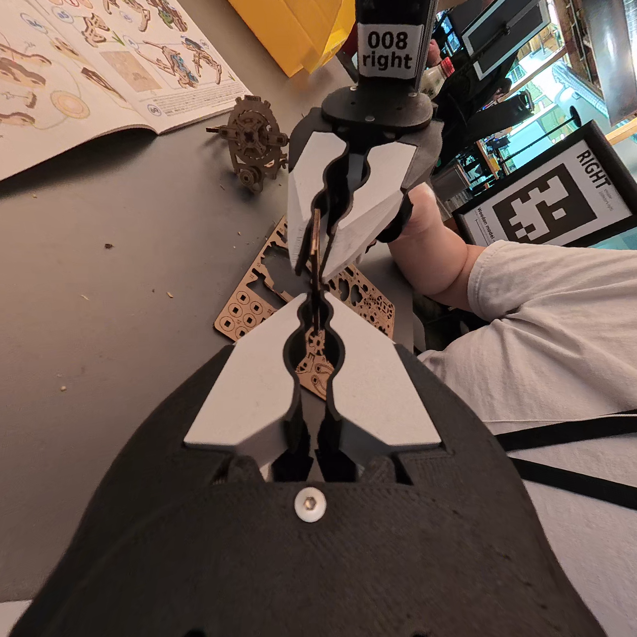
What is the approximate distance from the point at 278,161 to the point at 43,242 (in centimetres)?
16.7

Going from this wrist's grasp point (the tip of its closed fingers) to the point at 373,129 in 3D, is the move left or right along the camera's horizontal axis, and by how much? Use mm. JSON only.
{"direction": "right", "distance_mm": 35}

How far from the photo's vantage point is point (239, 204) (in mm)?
224

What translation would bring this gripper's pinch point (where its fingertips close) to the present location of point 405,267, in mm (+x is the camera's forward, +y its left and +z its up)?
(223, -124, 58)

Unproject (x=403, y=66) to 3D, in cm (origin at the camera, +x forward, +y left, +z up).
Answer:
(17.4, -5.6, 16.4)

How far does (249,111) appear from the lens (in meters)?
0.21

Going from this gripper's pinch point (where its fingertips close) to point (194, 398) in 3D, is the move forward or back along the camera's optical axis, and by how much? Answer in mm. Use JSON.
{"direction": "back", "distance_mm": 77}

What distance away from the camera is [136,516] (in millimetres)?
52

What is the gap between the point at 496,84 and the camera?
1.61 meters

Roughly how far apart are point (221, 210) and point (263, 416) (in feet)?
0.61

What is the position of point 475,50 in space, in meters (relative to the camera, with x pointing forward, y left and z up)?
(1.339, -0.789, 1.341)

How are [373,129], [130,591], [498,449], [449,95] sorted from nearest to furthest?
1. [130,591]
2. [498,449]
3. [373,129]
4. [449,95]

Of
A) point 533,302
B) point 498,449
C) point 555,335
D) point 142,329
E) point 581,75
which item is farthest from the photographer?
point 581,75

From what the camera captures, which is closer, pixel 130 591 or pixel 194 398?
pixel 130 591

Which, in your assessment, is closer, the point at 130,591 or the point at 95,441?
the point at 130,591

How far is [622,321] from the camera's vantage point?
0.26 m

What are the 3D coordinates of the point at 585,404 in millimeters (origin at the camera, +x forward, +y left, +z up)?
(243, -243, -79)

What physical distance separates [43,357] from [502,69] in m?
2.36

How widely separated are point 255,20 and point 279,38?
0.03 meters

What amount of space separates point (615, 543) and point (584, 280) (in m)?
0.25

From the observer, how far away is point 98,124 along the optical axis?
14.8 cm

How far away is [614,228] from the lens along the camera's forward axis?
0.55 m

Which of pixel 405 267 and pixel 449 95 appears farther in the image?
pixel 449 95

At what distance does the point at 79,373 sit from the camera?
12.1 cm

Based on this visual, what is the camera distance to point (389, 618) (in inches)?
1.50

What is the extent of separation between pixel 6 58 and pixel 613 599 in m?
0.47

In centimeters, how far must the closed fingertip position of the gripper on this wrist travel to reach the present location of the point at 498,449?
10.9
